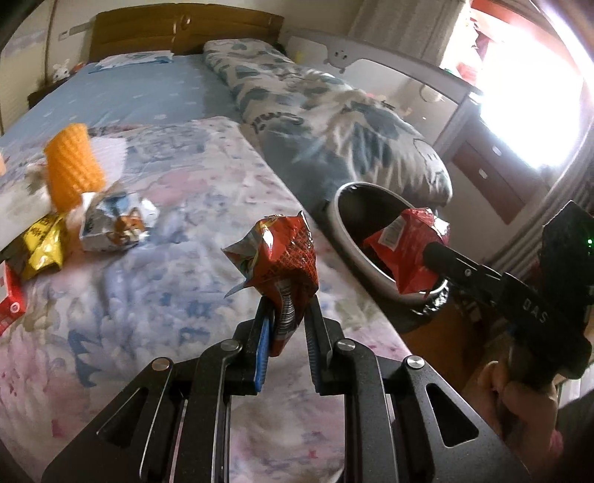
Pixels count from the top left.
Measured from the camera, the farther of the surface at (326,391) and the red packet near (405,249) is the red packet near (405,249).
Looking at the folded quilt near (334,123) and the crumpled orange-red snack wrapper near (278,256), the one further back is the folded quilt.
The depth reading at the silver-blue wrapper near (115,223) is 0.15 meters.
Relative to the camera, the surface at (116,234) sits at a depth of 0.15 meters.
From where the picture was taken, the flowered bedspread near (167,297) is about 0.16 meters away.
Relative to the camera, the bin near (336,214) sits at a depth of 0.26 meters.
